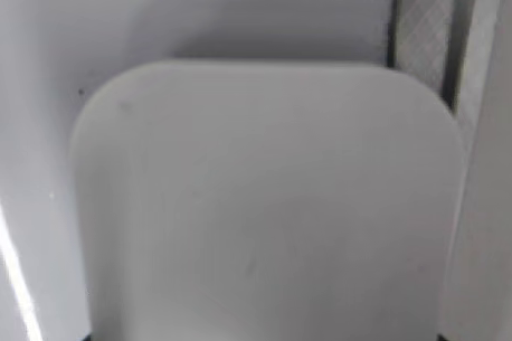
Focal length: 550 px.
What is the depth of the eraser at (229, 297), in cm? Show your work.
Real size ≈ 6.0 cm
Endpoints: (89, 297), (437, 297)
Size in pixels = 437 - 89 = 348 px
Depth = focal length * real size / size in pixels = 550 * 6.0 / 348 = 9.5 cm
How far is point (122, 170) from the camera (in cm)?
8.6
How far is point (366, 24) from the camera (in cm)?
10.8
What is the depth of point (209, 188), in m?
0.087
